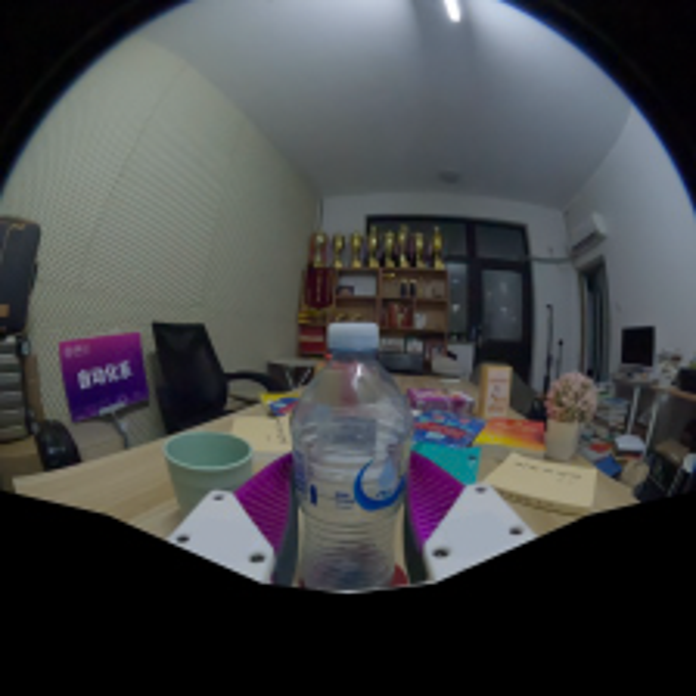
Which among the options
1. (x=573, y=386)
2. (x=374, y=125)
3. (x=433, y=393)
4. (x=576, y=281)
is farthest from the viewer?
(x=576, y=281)

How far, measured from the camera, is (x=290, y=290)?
3.10 meters

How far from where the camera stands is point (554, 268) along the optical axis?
2871 mm

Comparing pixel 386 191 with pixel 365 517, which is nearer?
pixel 365 517

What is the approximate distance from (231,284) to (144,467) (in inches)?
81.30

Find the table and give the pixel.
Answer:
[125,476]

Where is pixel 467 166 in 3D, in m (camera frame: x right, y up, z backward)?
(1.373, 2.099, -2.407)

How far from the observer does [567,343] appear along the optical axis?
9.416 feet

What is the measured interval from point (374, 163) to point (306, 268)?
5.266 ft

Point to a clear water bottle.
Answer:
(352,461)

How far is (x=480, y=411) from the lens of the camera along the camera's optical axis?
70.8 centimetres

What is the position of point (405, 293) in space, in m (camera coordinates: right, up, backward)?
(0.668, 0.634, -3.172)

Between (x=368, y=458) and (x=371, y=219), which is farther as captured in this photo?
(x=371, y=219)

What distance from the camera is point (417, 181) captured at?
2.95m

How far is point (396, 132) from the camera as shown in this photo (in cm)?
199.6

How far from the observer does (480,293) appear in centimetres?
317.5

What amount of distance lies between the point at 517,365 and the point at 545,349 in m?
0.49

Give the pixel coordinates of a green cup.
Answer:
(212, 467)

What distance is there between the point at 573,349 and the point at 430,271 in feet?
7.88

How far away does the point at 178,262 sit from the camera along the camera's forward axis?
1.51 meters
